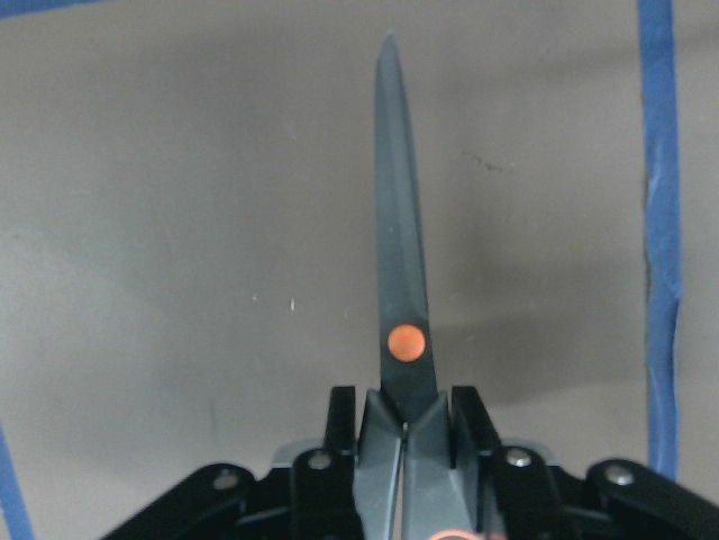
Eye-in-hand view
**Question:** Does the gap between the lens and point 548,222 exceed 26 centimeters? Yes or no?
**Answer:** No

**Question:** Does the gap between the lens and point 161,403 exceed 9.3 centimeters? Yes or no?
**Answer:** Yes

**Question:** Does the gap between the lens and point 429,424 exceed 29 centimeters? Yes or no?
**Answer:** No

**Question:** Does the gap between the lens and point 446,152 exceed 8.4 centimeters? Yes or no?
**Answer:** Yes

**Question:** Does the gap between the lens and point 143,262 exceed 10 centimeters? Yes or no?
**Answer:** Yes

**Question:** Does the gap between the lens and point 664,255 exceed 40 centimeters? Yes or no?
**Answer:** No

